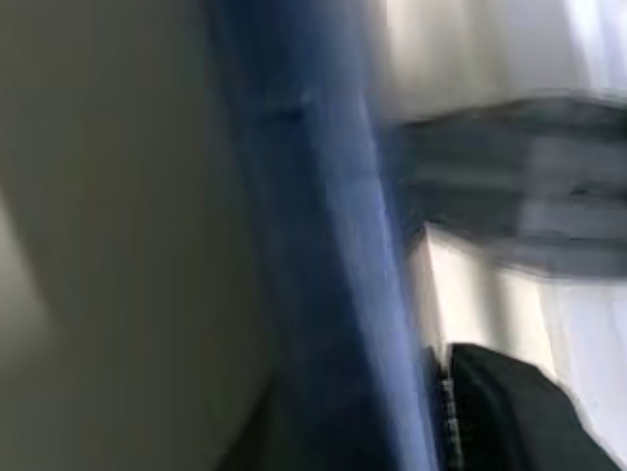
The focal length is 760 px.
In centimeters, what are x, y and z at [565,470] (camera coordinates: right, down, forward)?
(2.3, 2.1, 6.6)

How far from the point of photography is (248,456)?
7.2 cm

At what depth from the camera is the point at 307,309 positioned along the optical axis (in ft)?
0.207

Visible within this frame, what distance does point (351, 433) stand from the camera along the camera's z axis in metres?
0.062

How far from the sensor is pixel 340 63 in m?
0.063

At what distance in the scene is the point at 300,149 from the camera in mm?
63

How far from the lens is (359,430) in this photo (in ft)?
0.203

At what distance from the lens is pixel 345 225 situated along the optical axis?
2.48 inches

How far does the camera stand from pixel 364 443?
0.203 feet

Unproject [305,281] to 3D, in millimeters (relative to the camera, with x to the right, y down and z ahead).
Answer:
(-1, 4, 63)

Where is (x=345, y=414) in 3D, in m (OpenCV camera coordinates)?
(0.003, 0.015, 0.062)

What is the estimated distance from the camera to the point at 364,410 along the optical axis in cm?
6.2
